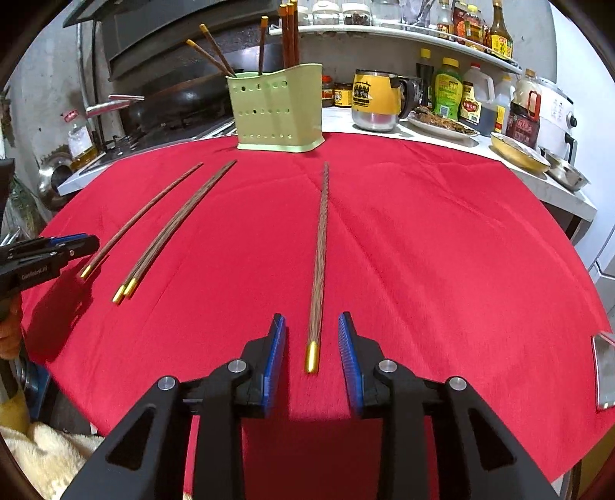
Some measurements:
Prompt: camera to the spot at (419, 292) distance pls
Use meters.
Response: In camera coordinates, the spot at (419, 292) has a depth of 0.147 metres.

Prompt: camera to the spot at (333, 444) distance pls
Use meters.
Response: In camera coordinates, the spot at (333, 444) has a depth of 0.088 metres.

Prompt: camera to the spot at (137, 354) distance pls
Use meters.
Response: In camera coordinates, the spot at (137, 354) has a depth of 0.118 metres.

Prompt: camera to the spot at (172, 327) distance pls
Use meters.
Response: In camera coordinates, the spot at (172, 327) has a depth of 0.134 metres.

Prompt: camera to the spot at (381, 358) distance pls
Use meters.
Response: In camera coordinates, the spot at (381, 358) has a depth of 0.083 metres.

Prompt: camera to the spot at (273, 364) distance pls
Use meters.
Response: In camera coordinates, the spot at (273, 364) has a depth of 0.083 metres.

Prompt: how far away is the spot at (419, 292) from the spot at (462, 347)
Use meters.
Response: The Euclidean distance from the spot at (462, 347) to the spot at (419, 292) measures 0.048 metres.

